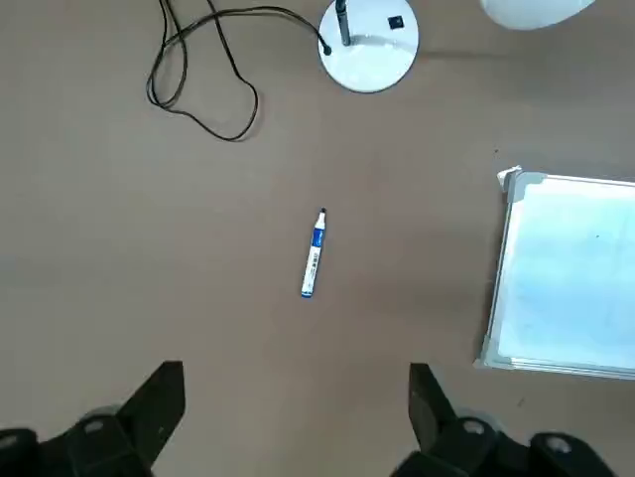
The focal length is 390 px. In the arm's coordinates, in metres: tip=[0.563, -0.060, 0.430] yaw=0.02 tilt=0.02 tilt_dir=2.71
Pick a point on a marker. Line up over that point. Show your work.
Marker: pixel (315, 252)
Where the gripper would land: (323, 244)
Error right in the image ≈ -0.013 m
Error up in the image ≈ -0.012 m
Image right, in the arm's axes = (cos(yaw), sin(yaw)) = (cos(0.02), sin(0.02)) = (1.000, 0.020)
Image up, in the arm's axes = (-sin(yaw), cos(yaw)) = (-0.020, 1.000)
Move = error right × image right + error up × image up = -0.013 × (1.000, 0.020) + (-0.012) × (-0.020, 1.000) = (-0.013, -0.012) m
New position = tip + move = (0.563, -0.060) + (-0.013, -0.012) = (0.550, -0.072) m
Length of the move = √((-0.013)² + (-0.012)²) = 0.018 m
Already lined up (within 0.02 m)? 0.018 < 0.02, so yes
